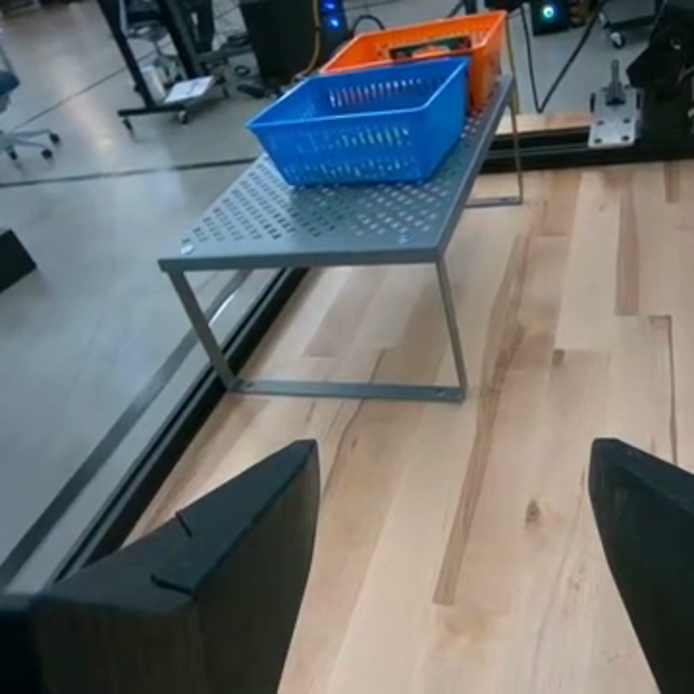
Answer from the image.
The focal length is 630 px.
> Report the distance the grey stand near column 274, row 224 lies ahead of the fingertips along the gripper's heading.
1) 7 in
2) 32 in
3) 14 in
3
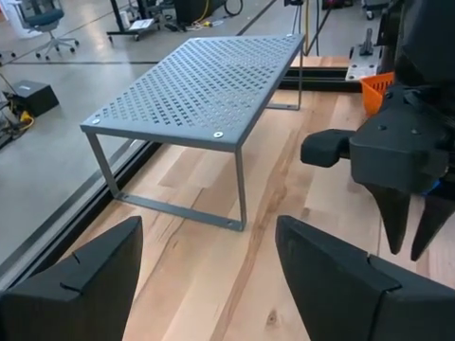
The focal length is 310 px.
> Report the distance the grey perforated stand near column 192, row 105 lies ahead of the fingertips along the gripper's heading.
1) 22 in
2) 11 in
2
